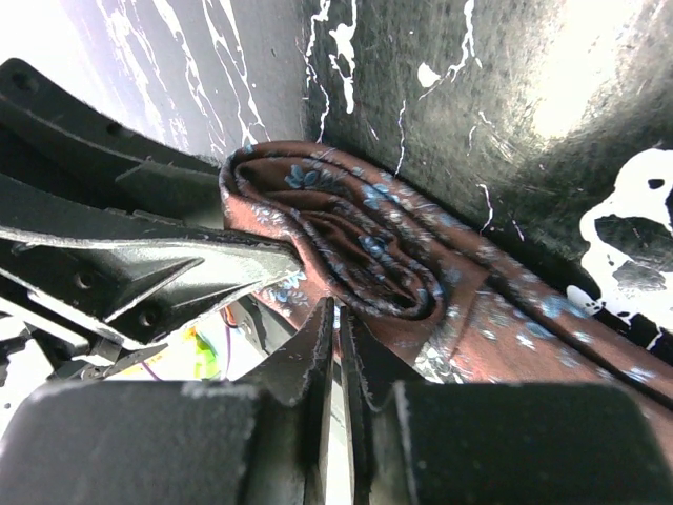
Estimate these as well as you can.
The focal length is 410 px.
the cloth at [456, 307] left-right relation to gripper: right
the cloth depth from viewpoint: 12 centimeters
